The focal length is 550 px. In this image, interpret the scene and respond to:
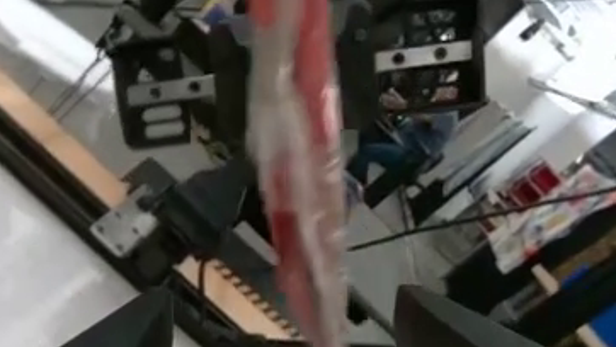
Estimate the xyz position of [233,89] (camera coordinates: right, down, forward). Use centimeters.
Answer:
(-3.6, -3.9, 26.2)

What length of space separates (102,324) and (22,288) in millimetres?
490

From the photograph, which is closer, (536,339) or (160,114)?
(160,114)

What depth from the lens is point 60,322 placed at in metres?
0.505

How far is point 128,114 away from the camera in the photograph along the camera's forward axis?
0.910 feet

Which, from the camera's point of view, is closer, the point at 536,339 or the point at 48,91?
the point at 536,339

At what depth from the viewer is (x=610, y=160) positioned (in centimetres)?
486.8

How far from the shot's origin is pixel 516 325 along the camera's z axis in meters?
0.633

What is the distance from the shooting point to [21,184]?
610mm

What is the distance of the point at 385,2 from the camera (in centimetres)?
35.4

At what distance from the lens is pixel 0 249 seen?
0.513 metres

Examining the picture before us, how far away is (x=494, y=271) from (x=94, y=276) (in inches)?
175.45

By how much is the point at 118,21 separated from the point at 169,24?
0.322 ft

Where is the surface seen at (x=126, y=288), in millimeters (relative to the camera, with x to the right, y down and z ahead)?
(-215, 135, 621)

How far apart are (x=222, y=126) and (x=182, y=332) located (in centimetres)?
44.4

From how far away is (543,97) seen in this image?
16.698 feet

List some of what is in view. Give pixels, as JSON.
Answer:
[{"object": "bag", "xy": [295, 150]}]

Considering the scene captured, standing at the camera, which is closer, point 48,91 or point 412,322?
point 412,322
